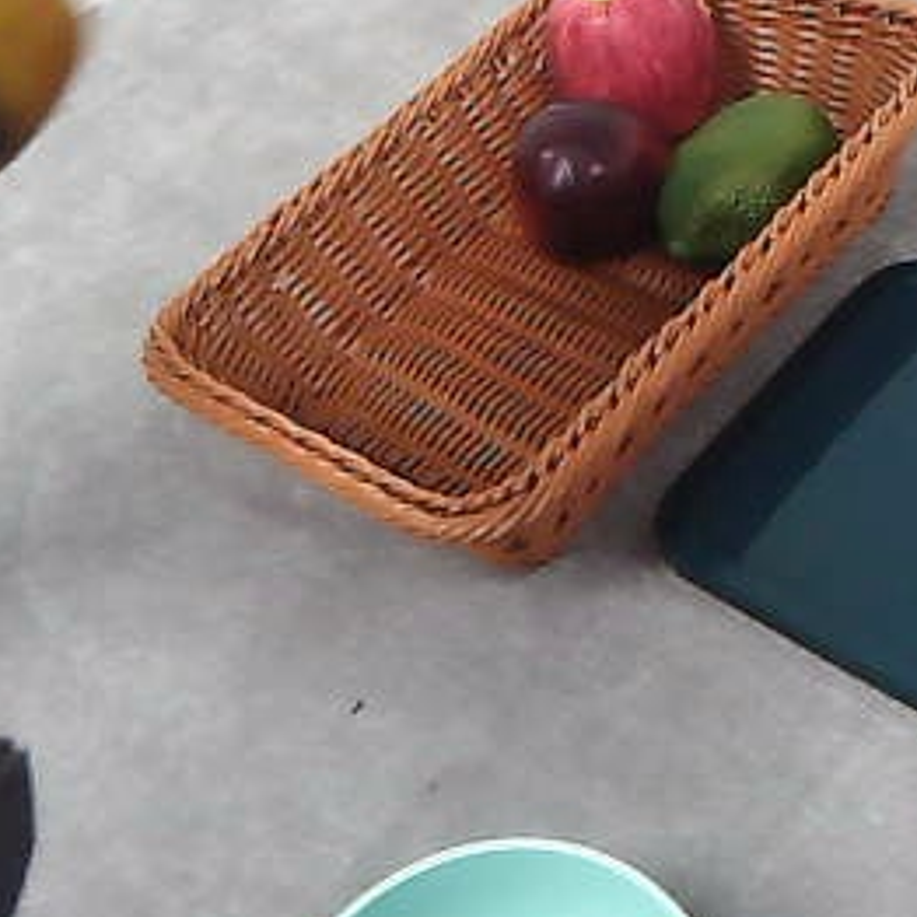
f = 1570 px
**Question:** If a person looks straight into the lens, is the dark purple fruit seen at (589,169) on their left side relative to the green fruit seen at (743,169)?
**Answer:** no

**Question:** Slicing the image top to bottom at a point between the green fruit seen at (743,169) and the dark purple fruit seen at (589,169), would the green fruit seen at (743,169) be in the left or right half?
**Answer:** right

